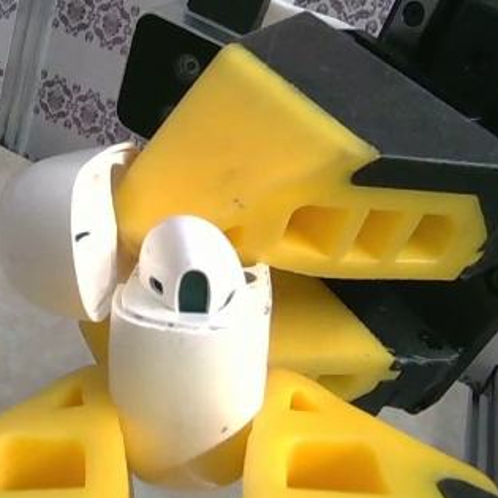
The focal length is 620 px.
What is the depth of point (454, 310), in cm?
14.0
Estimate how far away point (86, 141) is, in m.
0.910
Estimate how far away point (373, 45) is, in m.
0.145
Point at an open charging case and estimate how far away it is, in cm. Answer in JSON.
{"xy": [177, 391], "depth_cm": 7.2}
